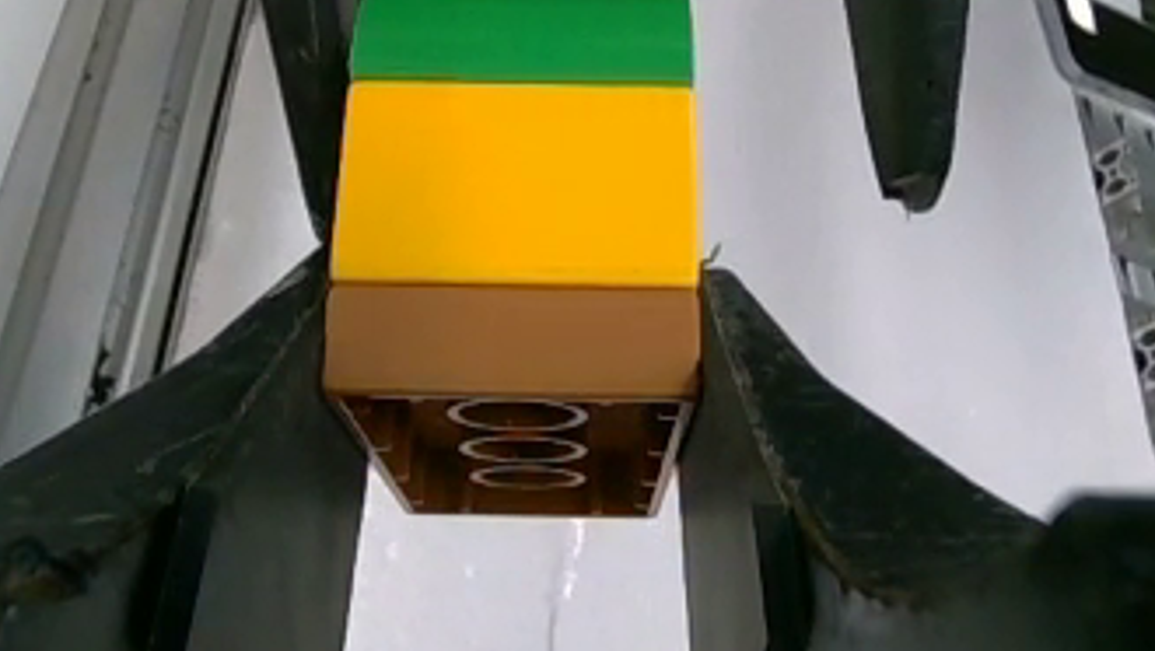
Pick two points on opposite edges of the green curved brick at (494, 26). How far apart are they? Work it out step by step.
Actual span ≈ 3.2 cm
Edges: (359, 24), (691, 30)
Span in the image = sqrt((691 - 359)^2 + (30 - 24)^2) = 332 px
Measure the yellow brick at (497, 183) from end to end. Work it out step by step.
Actual span ≈ 3.1 cm
Edges: (342, 181), (695, 187)
Span in the image = sqrt((695 - 342)^2 + (187 - 181)^2) = 353 px
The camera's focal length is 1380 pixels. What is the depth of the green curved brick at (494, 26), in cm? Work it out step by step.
Depth = focal length * actual span / span in the image = 1380 * 3.2 / 332 = 13.3 cm
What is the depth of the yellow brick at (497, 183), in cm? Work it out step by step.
Depth = focal length * actual span / span in the image = 1380 * 3.1 / 353 = 12.1 cm
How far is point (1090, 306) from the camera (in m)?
0.746
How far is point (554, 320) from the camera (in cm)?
11.7
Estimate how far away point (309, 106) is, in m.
0.142
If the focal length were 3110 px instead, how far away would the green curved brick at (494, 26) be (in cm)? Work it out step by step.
Depth = focal length * actual span / span in the image = 3110 * 3.2 / 332 = 30.0 cm
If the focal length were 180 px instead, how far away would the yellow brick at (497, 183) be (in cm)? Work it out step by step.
Depth = focal length * actual span / span in the image = 180 * 3.1 / 353 = 1.6 cm
